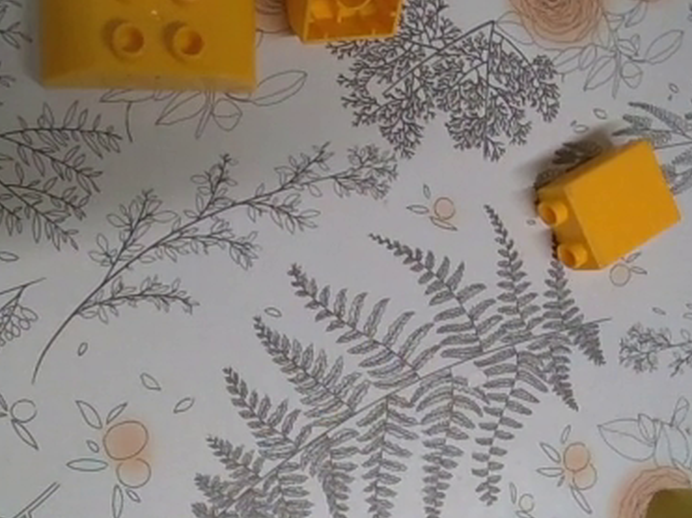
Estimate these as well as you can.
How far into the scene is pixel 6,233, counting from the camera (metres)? 0.197 metres
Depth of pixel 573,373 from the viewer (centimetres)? 26.4 centimetres
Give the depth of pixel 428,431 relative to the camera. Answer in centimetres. 24.3 centimetres
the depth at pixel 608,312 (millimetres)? 270 millimetres
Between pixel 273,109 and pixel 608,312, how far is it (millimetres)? 140 millimetres
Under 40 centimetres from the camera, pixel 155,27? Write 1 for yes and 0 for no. 1
